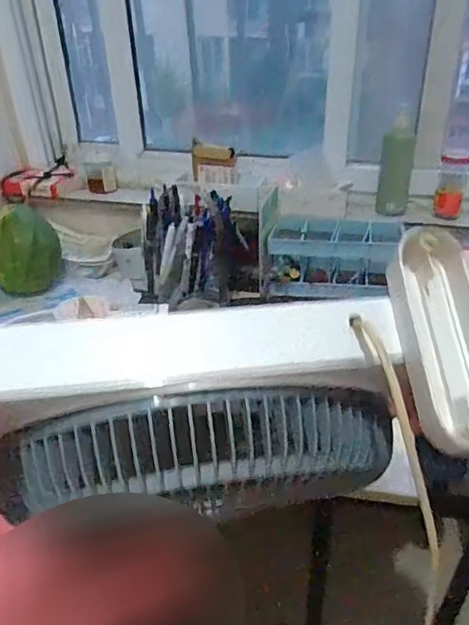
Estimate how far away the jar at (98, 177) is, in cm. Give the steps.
Endpoints: (85, 177), (116, 177)
Actual span: about 7.0 cm
Span in pixels = 116 - 85 = 31 px
Focal length: about 510 px
Distance = focal length * actual span / span in pixels = 510 * 7.0 / 31 = 115.2 cm
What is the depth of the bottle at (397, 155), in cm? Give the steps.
Endpoints: (405, 105), (392, 217)
Actual span: about 23.5 cm
Span in pixels = sqrt((405 - 392)^2 + (217 - 105)^2) = 113 px
Distance = focal length * actual span / span in pixels = 510 * 23.5 / 113 = 106.1 cm
